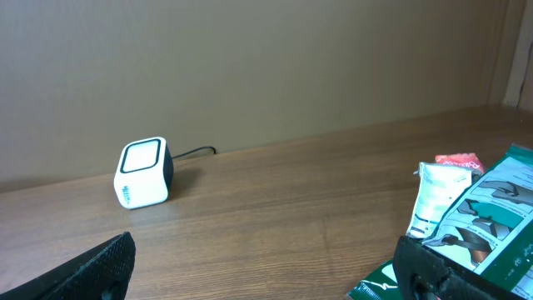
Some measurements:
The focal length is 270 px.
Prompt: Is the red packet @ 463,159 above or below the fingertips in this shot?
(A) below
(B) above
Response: (B) above

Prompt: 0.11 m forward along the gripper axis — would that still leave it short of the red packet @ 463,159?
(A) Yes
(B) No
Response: (A) Yes

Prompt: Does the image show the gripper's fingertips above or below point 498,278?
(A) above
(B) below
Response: (A) above

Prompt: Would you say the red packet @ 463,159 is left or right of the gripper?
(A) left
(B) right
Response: (B) right

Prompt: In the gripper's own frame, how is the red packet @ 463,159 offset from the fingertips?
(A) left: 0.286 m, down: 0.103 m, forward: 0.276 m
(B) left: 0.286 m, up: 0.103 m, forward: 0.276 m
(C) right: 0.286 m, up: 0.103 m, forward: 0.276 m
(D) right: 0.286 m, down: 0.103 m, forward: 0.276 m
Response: (D) right: 0.286 m, down: 0.103 m, forward: 0.276 m

